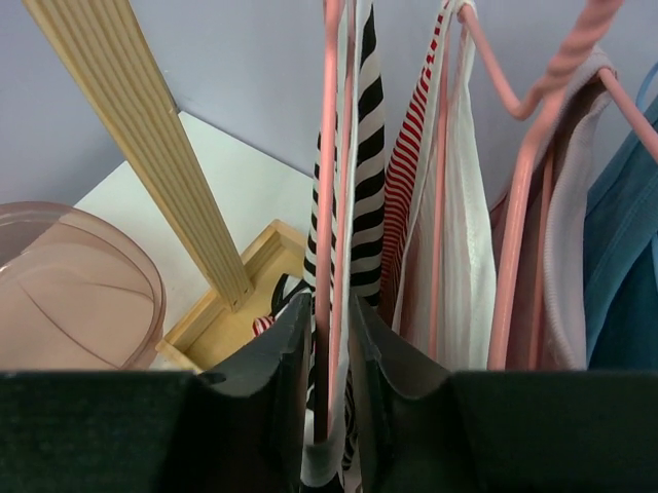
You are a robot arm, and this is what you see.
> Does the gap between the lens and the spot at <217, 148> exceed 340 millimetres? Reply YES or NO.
YES
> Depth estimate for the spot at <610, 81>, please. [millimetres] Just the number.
181
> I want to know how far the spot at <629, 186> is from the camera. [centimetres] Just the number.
21.0
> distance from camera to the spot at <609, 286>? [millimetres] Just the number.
216
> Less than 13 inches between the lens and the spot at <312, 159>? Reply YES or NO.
NO
